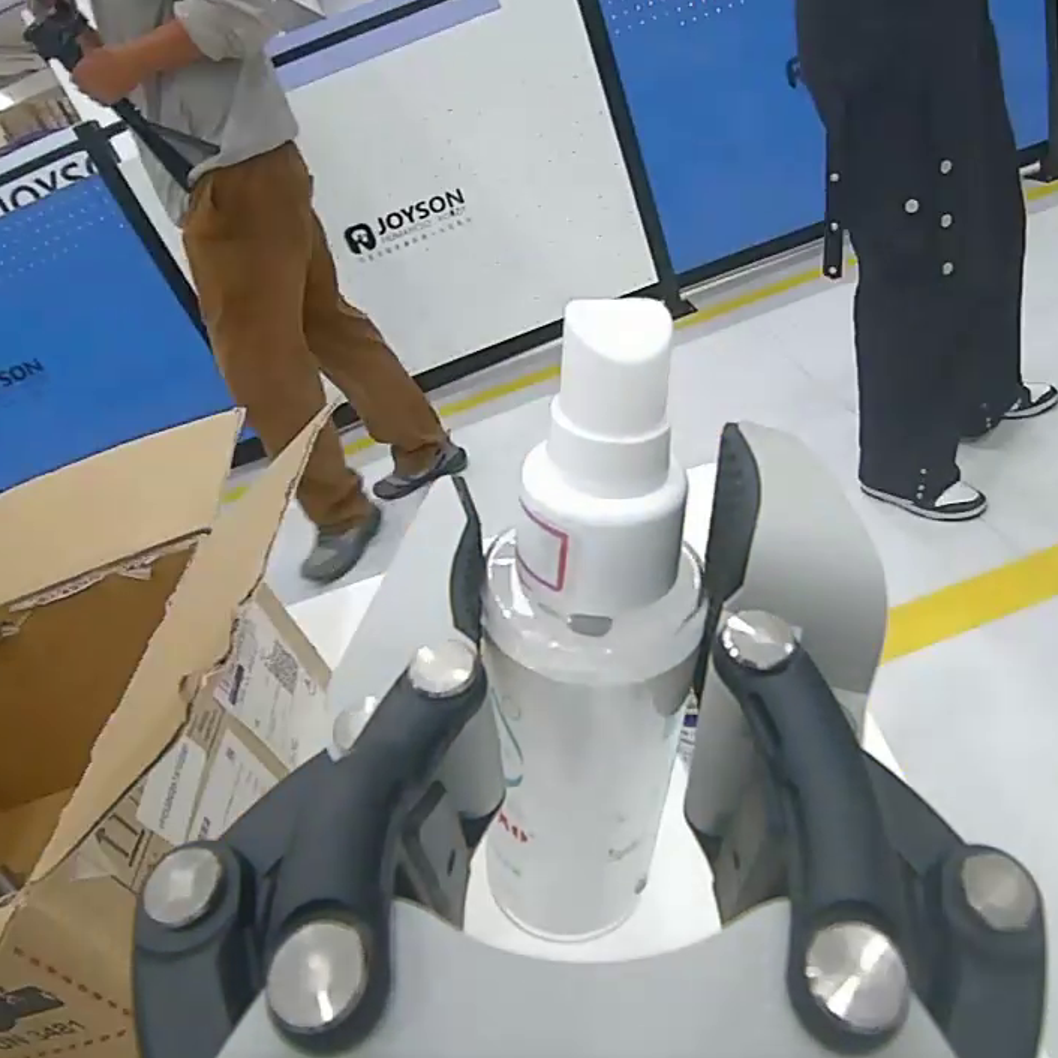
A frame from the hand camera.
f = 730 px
(1) how wide the spray bottle near x=594, y=601 is in metres? Round it. Return JSON.
Solution: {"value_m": 0.03}
(2) Which is nearer to the camera, would you say: the cardboard box near x=48, y=646 or the spray bottle near x=594, y=601? Return JSON.
Solution: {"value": "spray bottle"}
